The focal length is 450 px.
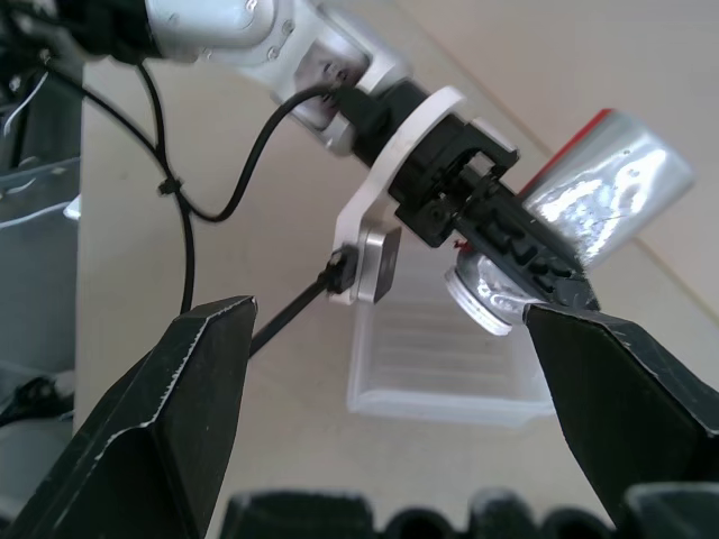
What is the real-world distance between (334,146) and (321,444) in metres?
0.16

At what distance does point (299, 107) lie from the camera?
0.731ft

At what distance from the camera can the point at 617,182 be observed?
0.615 feet

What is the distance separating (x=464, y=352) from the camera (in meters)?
0.28

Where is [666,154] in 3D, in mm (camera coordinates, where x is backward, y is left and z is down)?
(-184, -131, -48)

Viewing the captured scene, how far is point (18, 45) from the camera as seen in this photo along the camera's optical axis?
8.96 inches

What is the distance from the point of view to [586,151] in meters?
0.19

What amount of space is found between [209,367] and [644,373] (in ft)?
0.22

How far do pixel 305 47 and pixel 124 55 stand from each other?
11.0 centimetres

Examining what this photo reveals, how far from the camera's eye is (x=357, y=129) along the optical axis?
0.21 m

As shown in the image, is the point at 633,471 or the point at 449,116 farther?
the point at 449,116

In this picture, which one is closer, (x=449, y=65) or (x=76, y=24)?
(x=76, y=24)

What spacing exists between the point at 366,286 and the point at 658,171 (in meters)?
0.13

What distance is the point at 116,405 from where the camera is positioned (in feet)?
0.20

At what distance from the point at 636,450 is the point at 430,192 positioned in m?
0.14

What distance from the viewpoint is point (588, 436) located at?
80 millimetres

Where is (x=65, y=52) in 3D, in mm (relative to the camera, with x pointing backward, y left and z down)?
(-239, 156, -118)

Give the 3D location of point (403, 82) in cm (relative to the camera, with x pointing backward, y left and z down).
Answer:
(-21.3, -2.4, -9.0)

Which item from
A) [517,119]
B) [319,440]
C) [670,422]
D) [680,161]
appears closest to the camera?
[670,422]

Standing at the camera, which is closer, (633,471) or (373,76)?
(633,471)

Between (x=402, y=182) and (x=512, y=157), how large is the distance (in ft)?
0.17

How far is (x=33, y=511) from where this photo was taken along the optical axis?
51mm

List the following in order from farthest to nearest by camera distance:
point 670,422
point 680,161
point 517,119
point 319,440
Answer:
point 517,119
point 319,440
point 680,161
point 670,422
